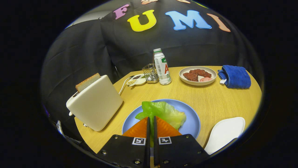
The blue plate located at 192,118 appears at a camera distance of 15.9 centimetres.
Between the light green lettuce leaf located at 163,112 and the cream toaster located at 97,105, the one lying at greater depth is the cream toaster.
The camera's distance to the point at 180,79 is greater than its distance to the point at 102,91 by 16.1 centimetres.
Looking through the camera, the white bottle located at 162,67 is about 34.0 centimetres away.
